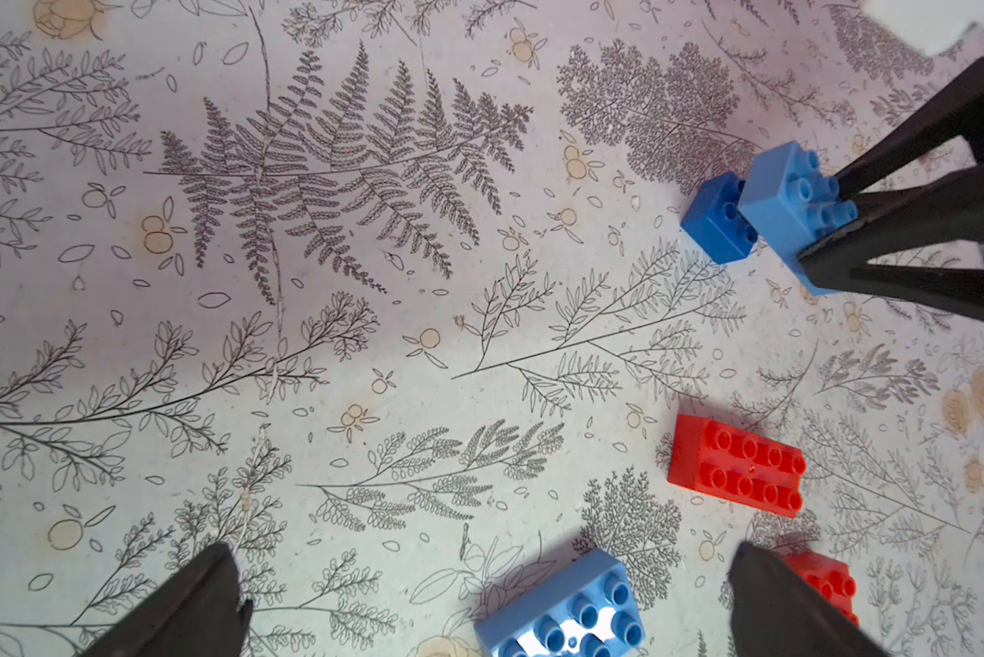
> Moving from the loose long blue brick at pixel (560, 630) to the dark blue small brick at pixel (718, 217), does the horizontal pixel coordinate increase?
Yes
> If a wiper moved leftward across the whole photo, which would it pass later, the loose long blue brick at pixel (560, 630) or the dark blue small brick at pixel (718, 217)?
The loose long blue brick
